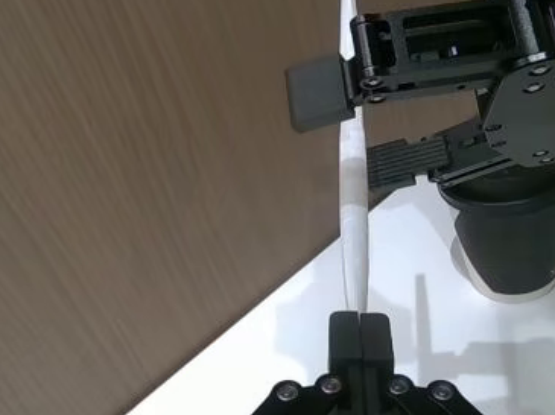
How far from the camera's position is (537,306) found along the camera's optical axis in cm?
39.6

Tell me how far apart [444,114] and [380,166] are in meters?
0.377

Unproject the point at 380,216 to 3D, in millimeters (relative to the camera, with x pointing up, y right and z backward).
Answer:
(-8, 93, -530)

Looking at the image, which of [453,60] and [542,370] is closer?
[453,60]

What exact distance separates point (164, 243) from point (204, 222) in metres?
0.033

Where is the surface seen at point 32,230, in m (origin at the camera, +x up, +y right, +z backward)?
(-0.013, -0.140, -0.360)

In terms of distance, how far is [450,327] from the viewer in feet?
1.327

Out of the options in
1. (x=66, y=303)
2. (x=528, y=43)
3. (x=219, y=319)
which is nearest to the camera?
(x=528, y=43)

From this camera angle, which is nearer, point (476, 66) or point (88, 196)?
point (476, 66)

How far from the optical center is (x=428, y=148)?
23.9 cm

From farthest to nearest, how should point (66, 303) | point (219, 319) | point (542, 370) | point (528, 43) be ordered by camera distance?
point (219, 319)
point (66, 303)
point (542, 370)
point (528, 43)

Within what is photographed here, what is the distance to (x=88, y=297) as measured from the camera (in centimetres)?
39.5

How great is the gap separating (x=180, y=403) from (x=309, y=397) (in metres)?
0.301

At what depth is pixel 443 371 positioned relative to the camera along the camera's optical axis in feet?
1.239

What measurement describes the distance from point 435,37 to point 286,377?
1.035 ft

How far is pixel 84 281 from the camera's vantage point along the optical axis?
39.0 cm

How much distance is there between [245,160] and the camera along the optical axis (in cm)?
44.5

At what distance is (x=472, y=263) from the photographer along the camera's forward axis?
403mm

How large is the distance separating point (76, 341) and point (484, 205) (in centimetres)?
27.1

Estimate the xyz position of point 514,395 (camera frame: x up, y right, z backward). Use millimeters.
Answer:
(-114, 143, -348)

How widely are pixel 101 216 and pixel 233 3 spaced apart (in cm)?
16.4

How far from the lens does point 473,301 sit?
41.6 centimetres

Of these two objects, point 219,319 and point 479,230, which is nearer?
point 479,230
